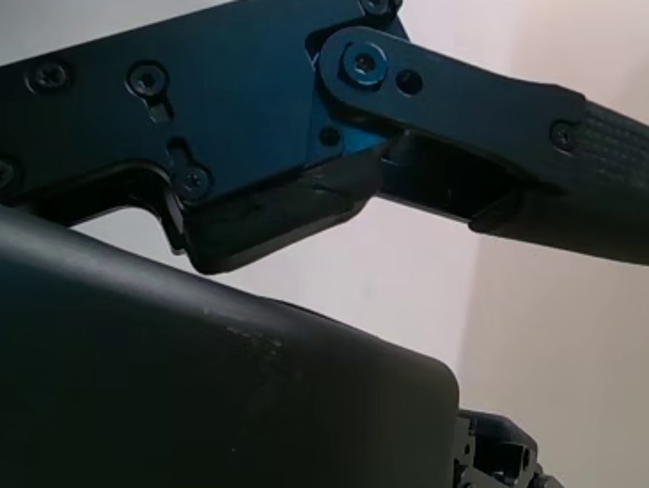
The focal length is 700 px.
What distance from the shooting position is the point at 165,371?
64 millimetres

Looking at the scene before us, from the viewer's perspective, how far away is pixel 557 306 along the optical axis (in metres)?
0.526

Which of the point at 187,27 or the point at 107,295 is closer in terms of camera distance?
the point at 107,295

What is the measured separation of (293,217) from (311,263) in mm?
271

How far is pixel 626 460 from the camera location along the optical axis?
48.3 centimetres

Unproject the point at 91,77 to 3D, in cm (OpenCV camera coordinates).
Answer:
(-2.6, -1.9, 8.0)

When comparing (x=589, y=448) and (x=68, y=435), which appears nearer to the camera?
(x=68, y=435)

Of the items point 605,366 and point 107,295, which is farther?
point 605,366

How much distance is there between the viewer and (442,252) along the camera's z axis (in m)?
0.501

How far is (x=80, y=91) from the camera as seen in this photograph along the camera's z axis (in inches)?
3.15

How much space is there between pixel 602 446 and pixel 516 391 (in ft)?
0.234

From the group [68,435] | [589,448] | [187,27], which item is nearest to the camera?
[68,435]

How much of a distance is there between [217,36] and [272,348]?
3.9 centimetres

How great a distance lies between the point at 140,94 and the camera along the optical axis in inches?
3.22

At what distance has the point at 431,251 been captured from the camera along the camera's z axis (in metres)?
0.485

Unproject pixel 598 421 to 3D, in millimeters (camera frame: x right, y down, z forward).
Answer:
(199, 129, 496)

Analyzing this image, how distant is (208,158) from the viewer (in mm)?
83

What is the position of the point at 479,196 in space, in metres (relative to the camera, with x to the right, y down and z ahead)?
(0.021, -0.007, 0.095)

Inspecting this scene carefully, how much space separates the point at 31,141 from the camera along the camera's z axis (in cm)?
7.8

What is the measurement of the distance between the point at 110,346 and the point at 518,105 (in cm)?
5.7

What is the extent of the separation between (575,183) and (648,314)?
463 millimetres

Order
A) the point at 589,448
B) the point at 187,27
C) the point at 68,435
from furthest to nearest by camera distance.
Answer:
1. the point at 589,448
2. the point at 187,27
3. the point at 68,435
